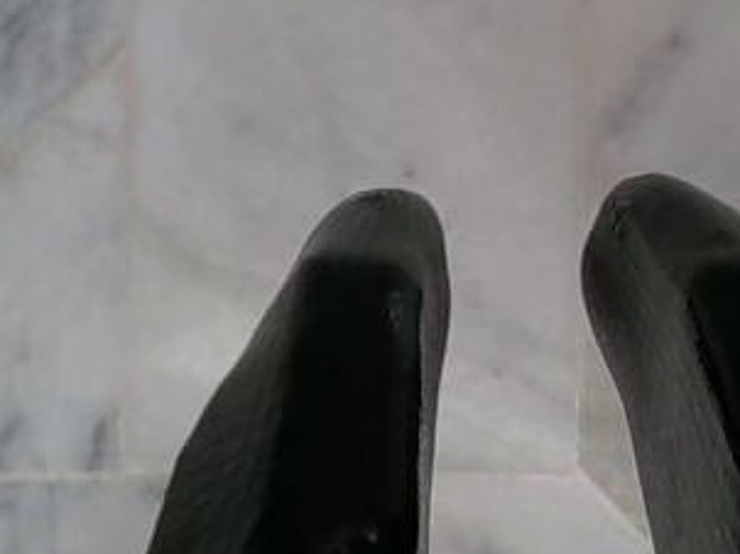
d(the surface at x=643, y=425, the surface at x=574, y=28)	59.5 centimetres.
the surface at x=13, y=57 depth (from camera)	74.5 centimetres.
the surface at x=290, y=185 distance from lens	70.6 centimetres.
